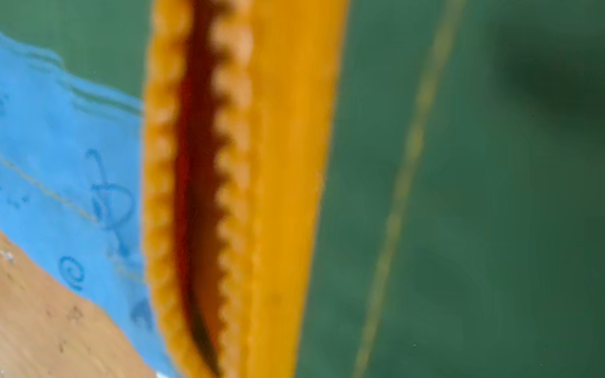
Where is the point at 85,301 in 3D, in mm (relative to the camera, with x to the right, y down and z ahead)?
(-49, 23, 108)

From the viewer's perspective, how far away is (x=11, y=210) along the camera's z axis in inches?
4.01

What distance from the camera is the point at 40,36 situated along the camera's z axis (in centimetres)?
7.1

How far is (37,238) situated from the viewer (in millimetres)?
101

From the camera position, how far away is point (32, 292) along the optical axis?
0.123 metres

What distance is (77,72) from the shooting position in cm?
6.9

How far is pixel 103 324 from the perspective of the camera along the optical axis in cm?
10.8

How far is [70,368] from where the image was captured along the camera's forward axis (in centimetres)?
12.6

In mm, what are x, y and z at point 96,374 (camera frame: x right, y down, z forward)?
(-51, 43, 119)

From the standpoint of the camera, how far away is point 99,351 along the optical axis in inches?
4.46

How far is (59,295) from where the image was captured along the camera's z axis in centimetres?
11.6
